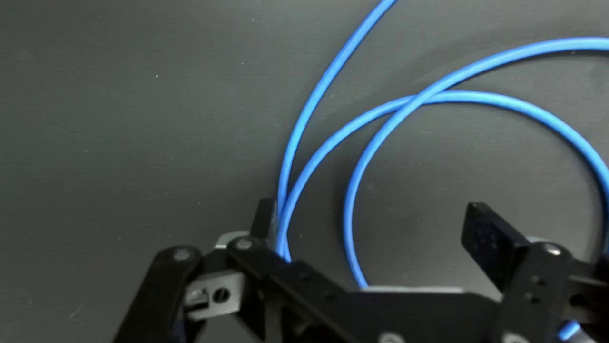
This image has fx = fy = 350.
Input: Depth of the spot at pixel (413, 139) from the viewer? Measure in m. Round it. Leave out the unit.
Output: 0.20
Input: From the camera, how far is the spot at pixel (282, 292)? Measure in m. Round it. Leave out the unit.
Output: 0.09
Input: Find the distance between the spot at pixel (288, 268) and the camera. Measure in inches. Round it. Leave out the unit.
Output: 4
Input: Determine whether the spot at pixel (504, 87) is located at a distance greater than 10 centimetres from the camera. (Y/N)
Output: Y
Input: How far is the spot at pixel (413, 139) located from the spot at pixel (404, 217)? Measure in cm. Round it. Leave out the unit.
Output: 5
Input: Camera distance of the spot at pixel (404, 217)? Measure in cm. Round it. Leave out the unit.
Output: 22
